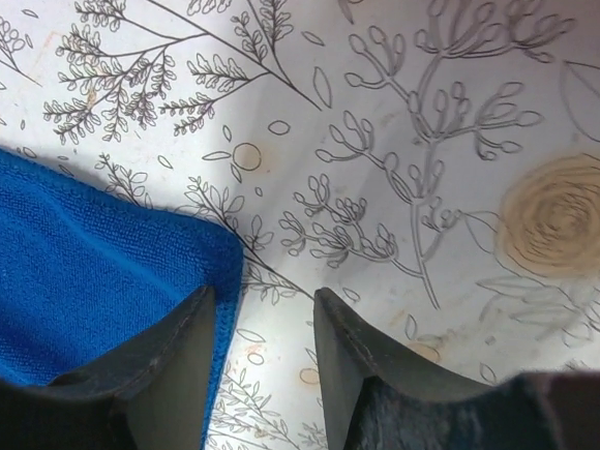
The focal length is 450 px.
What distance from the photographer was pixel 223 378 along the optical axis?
181 mm

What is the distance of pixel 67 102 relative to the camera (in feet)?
0.459

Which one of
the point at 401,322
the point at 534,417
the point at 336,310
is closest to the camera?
the point at 534,417

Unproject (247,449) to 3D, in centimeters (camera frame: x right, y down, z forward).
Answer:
(-2.4, 10.2, 19.8)

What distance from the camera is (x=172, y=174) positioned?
0.146 meters

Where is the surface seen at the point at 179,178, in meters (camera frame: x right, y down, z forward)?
(-0.040, -0.015, 0.146)

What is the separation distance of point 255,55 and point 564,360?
143 millimetres

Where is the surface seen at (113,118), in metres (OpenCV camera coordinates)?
(-0.060, -0.034, 0.140)

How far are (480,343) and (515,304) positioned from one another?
1.9 cm

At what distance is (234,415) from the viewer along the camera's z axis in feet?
0.622

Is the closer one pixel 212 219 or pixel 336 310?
pixel 336 310

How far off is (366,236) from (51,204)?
111 millimetres

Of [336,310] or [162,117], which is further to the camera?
[162,117]

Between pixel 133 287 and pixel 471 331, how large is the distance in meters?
0.123

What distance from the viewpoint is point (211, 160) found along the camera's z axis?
0.467 feet

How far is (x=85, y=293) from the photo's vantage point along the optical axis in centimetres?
17.1

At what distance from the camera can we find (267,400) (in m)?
0.184

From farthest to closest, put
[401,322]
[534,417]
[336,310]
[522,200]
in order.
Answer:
[401,322], [522,200], [336,310], [534,417]

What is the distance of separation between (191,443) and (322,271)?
73 mm

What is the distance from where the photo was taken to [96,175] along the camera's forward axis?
0.149 m

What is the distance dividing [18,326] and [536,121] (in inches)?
8.13

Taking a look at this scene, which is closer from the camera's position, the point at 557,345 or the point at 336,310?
the point at 336,310

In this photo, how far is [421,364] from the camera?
0.083 meters
